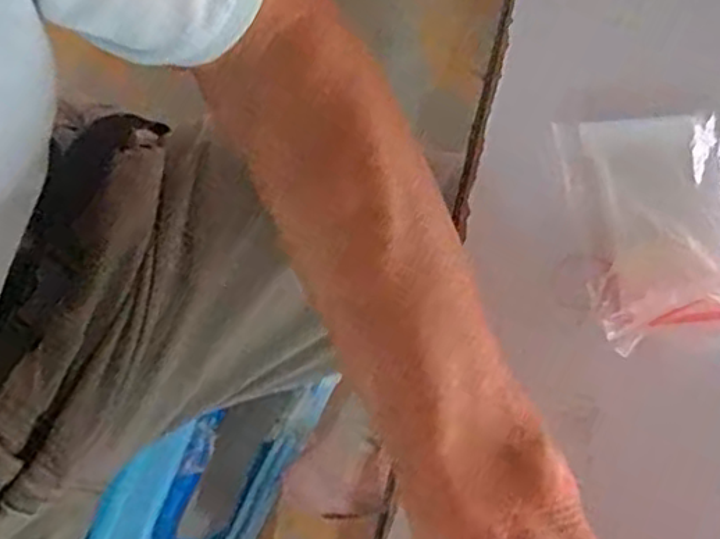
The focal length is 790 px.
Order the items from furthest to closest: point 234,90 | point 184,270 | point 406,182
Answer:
point 184,270, point 234,90, point 406,182

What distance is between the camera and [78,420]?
42.5 centimetres

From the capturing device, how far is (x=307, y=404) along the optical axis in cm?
89.0

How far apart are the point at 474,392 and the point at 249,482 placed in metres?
0.60

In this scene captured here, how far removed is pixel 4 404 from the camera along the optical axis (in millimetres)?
394

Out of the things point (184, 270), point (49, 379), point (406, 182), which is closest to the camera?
point (406, 182)

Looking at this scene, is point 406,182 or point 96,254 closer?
point 406,182

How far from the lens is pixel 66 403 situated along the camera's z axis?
0.42 m

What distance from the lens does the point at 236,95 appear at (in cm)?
34.9

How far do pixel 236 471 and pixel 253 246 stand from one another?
0.62 metres

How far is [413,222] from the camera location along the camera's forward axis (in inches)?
12.34

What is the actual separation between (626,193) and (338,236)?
0.13 meters

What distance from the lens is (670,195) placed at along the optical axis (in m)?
0.34

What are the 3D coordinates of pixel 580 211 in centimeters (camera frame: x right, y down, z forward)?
(9.9, -2.6, 34.8)

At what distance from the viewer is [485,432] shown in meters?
0.28

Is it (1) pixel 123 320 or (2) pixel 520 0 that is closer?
(2) pixel 520 0

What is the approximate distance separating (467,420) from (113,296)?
225 mm

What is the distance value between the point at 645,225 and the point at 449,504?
150mm

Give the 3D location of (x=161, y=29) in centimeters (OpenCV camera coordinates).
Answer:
(-7.4, -9.0, 29.6)

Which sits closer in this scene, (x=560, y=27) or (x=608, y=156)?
(x=608, y=156)

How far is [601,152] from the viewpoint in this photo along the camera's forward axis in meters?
0.34

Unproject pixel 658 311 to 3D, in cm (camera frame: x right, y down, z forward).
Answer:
(12.3, 1.7, 32.1)

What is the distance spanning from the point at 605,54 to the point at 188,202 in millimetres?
245
